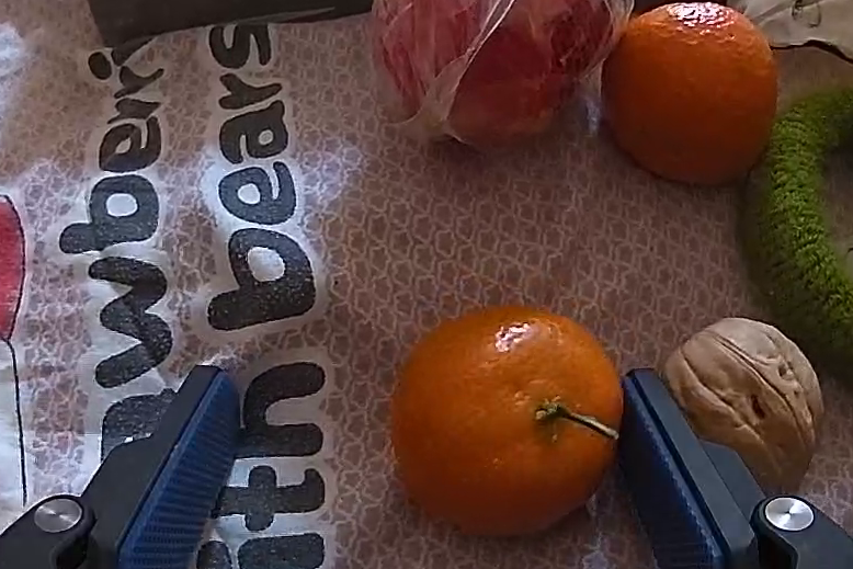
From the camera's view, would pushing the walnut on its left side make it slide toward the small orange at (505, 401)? no
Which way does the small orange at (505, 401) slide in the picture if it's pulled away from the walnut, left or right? left
